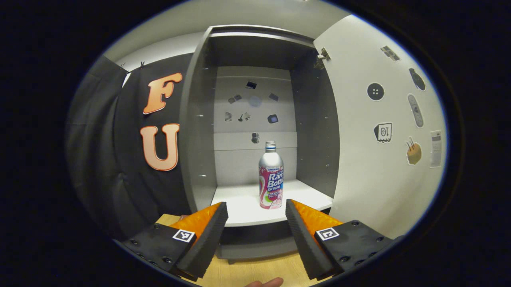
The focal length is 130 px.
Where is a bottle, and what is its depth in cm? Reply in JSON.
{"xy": [271, 175], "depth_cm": 31.3}
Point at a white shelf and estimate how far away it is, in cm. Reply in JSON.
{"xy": [239, 207], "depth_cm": 34.6}
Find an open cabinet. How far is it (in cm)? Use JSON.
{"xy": [255, 52], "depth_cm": 39.4}
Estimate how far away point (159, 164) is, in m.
0.643
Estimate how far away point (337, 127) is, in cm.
32.2
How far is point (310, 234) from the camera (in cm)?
7.0
